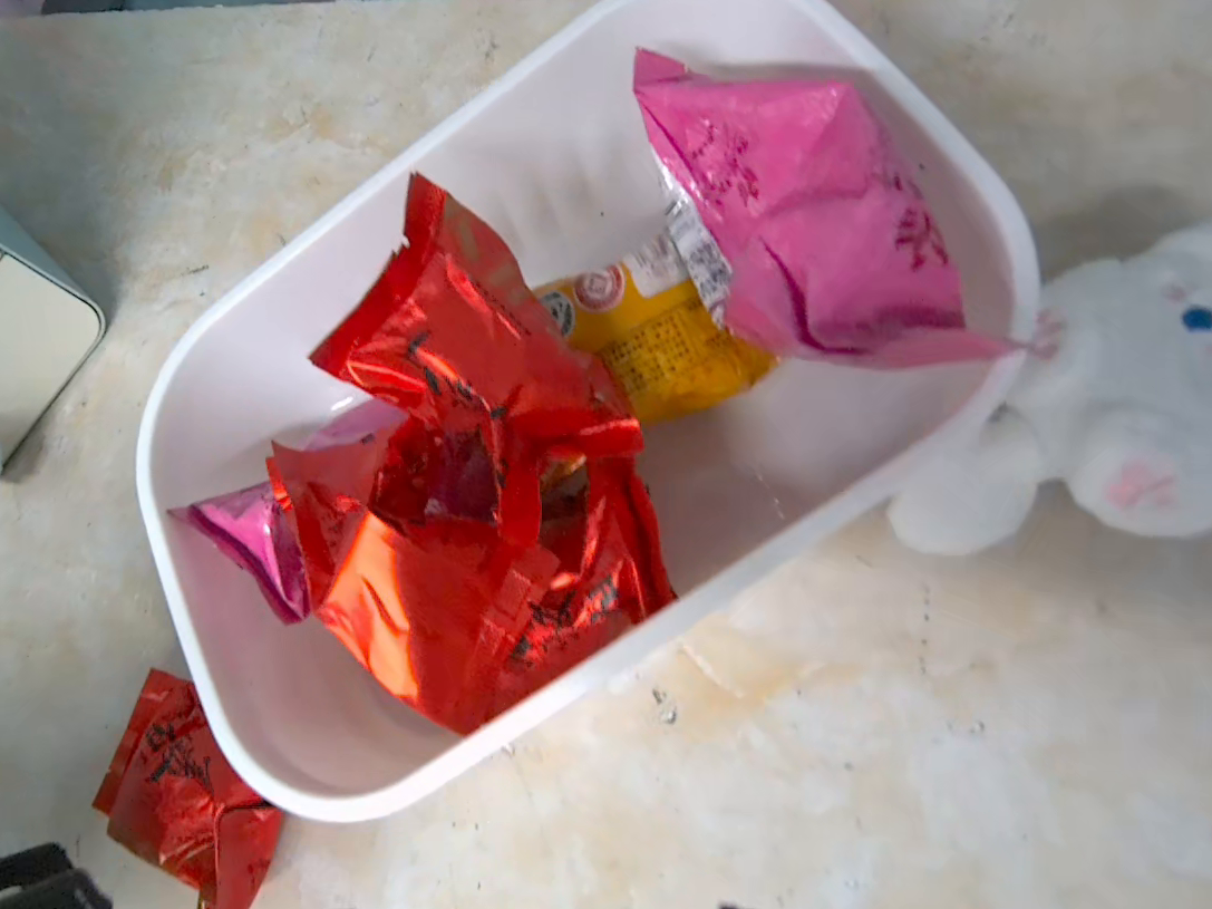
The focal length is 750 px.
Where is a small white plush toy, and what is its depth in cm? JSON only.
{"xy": [1174, 399], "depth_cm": 18.2}
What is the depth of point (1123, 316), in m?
0.189
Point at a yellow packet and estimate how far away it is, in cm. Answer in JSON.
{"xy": [631, 316], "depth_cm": 21.6}
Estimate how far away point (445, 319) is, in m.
0.181
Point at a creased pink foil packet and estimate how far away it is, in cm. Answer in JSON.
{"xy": [245, 525], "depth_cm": 22.9}
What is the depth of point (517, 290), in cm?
18.8
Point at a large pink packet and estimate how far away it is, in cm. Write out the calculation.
Position in the image: (787, 167)
Endpoints: (695, 272), (902, 156)
Apparent span = sqrt((902 - 695)**2 + (272 - 156)**2) = 237 px
Physical span ~ 6.0 cm
Depth = focal length * physical span / apparent span = 750 * 6.0 / 237 = 19.0 cm
